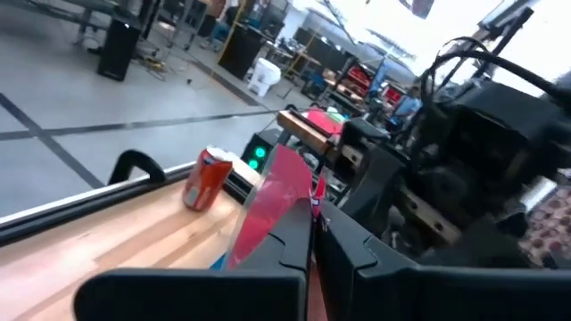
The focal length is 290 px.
At full length, the red can at pixel (207,179) measures close to 5.2 inches.
Between the red can at pixel (207,179) and the wrapper at pixel (272,201), the one that comes first in depth is the wrapper.
The span of the red can at pixel (207,179) from edge to edge is 2.6 inches.
